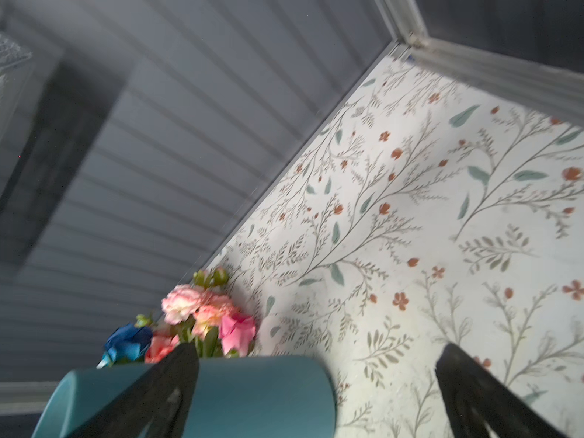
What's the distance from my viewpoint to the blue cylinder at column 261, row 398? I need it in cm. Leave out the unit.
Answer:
20
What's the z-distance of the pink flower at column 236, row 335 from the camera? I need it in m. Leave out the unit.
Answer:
0.34
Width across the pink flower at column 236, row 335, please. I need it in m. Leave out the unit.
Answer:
0.05
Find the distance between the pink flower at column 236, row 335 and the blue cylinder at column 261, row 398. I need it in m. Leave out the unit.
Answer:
0.16
